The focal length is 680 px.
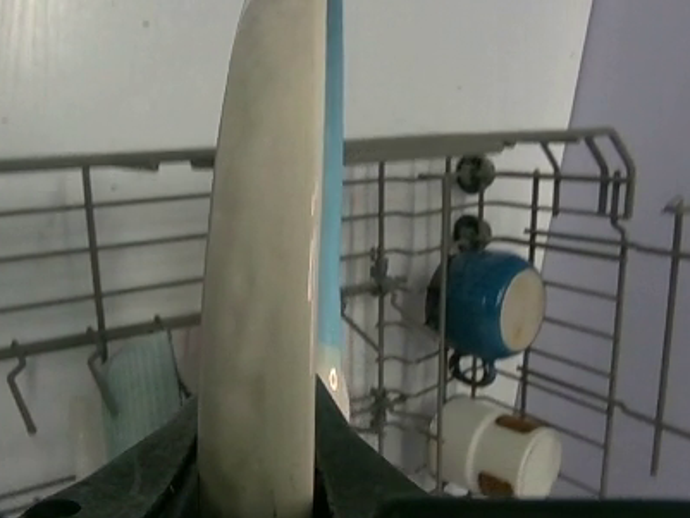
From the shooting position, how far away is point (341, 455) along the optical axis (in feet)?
0.303

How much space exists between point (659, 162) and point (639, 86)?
0.235 feet

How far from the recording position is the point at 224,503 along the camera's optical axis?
0.271 ft

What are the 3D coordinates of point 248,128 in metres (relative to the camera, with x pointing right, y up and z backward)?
(-0.013, 0.018, -0.094)

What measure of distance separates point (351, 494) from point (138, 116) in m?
0.396

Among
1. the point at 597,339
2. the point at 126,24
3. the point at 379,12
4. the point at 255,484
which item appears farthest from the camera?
the point at 597,339

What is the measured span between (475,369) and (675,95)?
0.281 metres

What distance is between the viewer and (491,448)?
52.3cm

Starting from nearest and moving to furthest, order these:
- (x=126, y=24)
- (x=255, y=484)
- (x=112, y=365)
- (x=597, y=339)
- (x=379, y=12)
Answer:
(x=255, y=484) < (x=112, y=365) < (x=126, y=24) < (x=379, y=12) < (x=597, y=339)

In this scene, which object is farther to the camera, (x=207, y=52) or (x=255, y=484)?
(x=207, y=52)

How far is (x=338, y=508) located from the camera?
0.073 meters

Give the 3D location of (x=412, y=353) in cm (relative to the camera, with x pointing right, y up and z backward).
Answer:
(5.6, -8.0, -57.3)

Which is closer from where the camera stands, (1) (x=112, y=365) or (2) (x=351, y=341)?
(1) (x=112, y=365)

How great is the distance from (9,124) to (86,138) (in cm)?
4.6

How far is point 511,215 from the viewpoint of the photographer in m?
0.642

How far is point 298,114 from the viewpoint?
95 millimetres

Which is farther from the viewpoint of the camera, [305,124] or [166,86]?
[166,86]

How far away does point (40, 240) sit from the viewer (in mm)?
408

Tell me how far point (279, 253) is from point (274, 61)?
0.030 metres

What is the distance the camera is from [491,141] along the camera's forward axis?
1.407 feet

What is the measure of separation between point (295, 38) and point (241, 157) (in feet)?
0.069

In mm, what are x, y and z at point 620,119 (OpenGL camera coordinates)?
(244, 123, -630)

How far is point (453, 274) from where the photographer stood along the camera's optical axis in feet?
1.698
